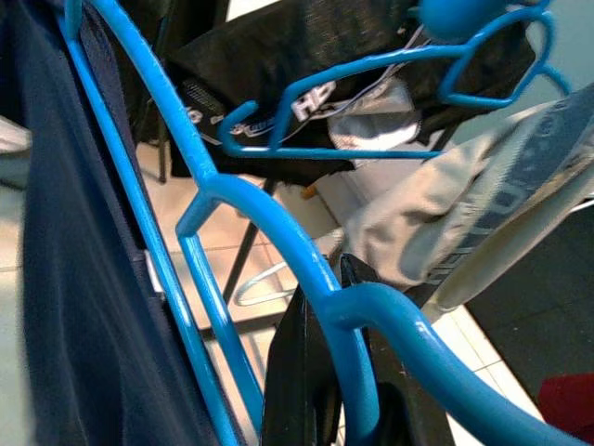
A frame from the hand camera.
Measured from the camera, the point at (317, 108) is 30.3 centimetres away.
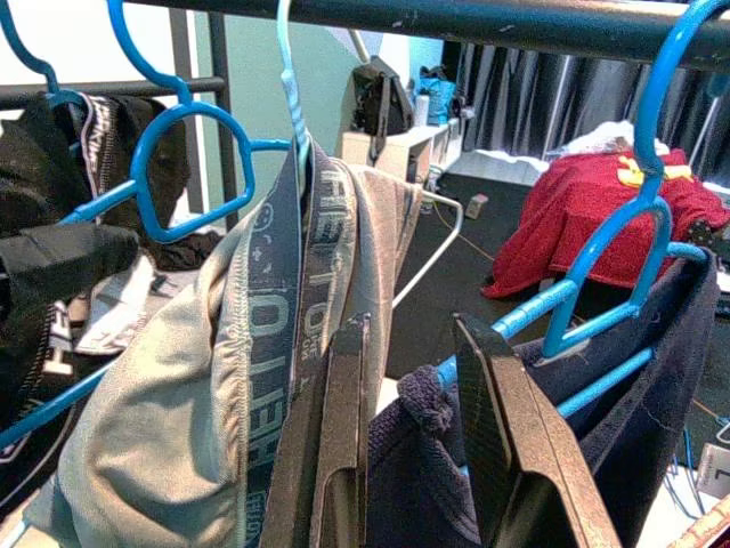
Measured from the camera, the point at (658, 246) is 20.3 centimetres away.
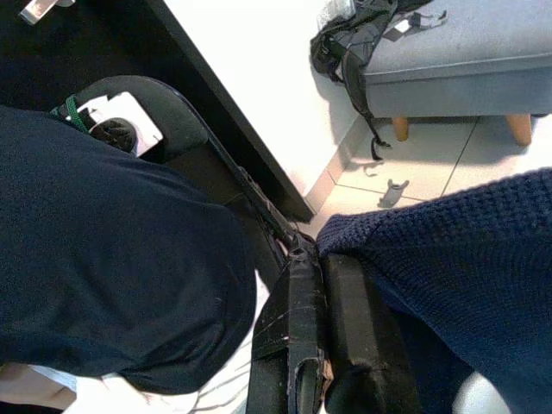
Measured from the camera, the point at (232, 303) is 39.6 centimetres away.
